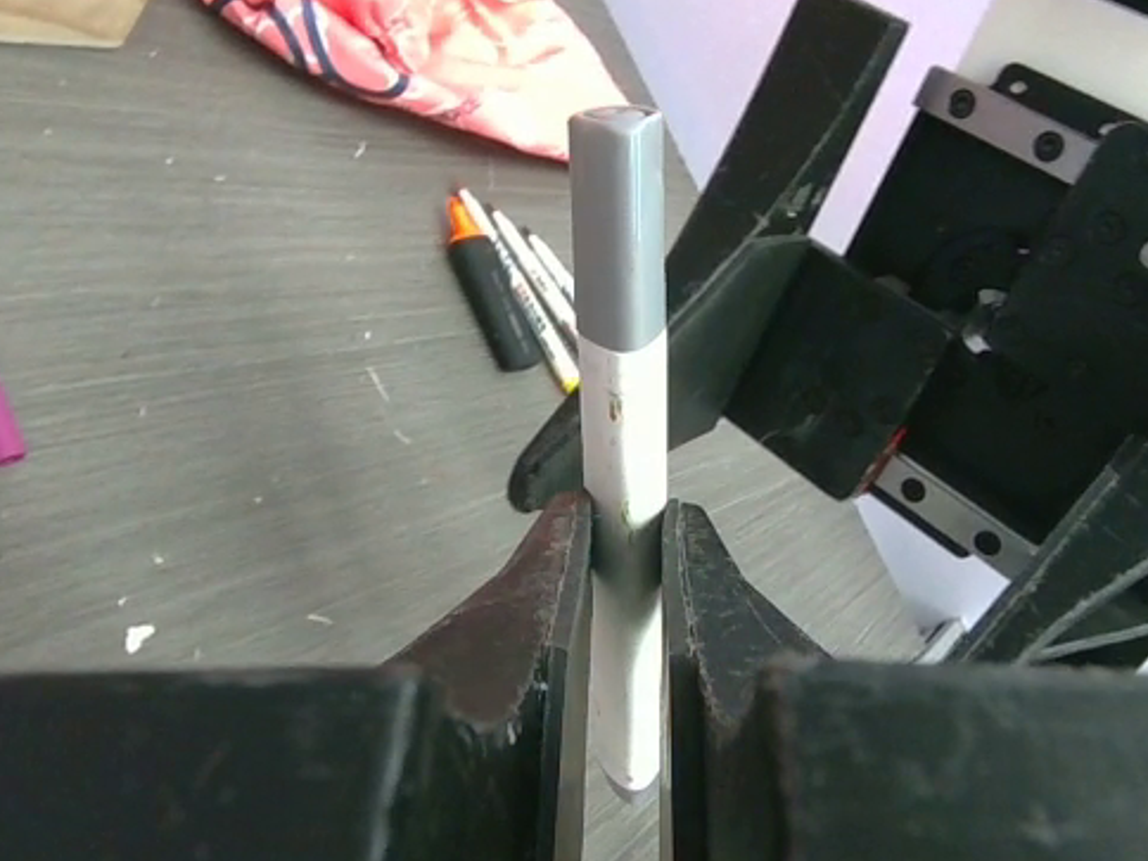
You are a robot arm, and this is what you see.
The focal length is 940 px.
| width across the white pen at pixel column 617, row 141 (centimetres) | 1.2 |
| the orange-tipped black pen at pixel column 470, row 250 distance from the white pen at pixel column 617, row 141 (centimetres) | 38.1 |
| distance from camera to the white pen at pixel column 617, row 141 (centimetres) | 11.3 |
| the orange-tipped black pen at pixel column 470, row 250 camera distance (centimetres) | 48.2 |
